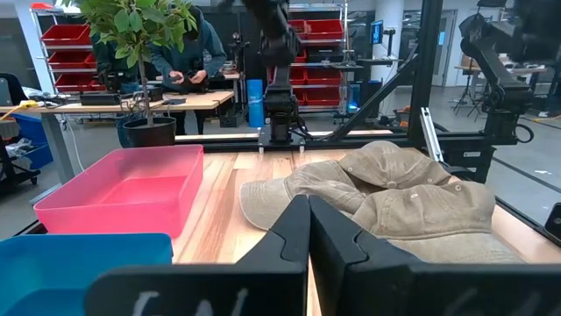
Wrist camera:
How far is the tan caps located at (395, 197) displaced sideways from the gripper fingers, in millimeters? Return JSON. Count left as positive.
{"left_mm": -151}
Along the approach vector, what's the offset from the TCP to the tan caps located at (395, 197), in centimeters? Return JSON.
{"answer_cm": 26.9}
